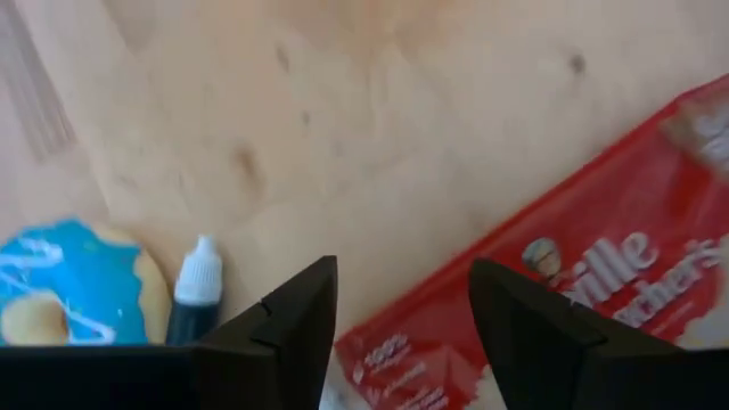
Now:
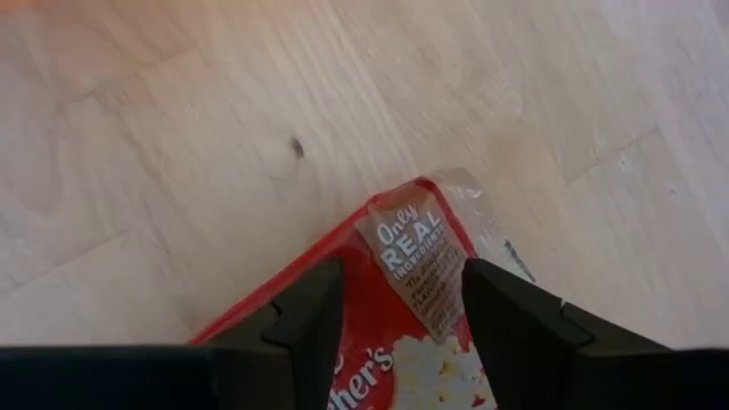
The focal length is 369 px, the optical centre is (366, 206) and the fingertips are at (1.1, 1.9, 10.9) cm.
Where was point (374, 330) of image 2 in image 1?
[699, 222]
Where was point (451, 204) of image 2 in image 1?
out of view
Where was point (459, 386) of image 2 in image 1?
out of view
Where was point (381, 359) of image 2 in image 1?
[707, 253]
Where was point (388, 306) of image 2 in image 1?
[715, 199]
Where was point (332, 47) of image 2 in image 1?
out of view
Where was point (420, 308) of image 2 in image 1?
out of view
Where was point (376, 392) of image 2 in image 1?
[698, 287]
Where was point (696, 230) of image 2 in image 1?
out of view
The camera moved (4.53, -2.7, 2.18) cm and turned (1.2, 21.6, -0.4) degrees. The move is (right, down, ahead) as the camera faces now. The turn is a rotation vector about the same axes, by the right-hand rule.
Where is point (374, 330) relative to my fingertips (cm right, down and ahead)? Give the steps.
In image 1: (699, 222)
Lens distortion: small
Without the rotation = (699, 222) rotated by (-1.2, -21.6, 0.4) degrees = (504, 227)
Disparity in x = 504 - 374 = 130 px
Pixels from centre = 504 - 366 = 138 px
Depth = (focal length * move right - pixels from centre * move ahead) / disparity = (369 * 4.53 - 138 * 2.18) / 130 = (1671.57 - 300.84) / 130 = 1370.73 / 130 = 10.5 cm
Right of the camera = (x - centre x) * depth / focal length = (374 - 366) * 10.5 / 369 = 0.2 cm
Down from the camera = (y - centre y) * depth / focal length = (330 - 206) * 10.5 / 369 = 3.5 cm
From the fingertips = (right, down, depth) - fingertips = (0.2, 3.5, 10.5) - (1.1, 1.9, 10.9) = (-0.9, 1.6, -0.4) cm
Between the fingers? maybe
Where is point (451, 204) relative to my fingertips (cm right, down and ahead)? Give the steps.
In image 1: out of view, so can't triangulate
Estimated depth ≈ 11.1 cm
Right of the camera = (x - centre x) * depth / focal length = (451 - 366) * 11.1 / 369 = 2.6 cm
Down from the camera = (y - centre y) * depth / focal length = (204 - 206) * 11.1 / 369 = -0.1 cm
From the fingertips = (right, down, depth) - fingertips = (2.6, -0.1, 11.1) - (1.1, 1.9, 10.9) = (1.5, -2.0, 0.2) cm
Between the fingers? maybe
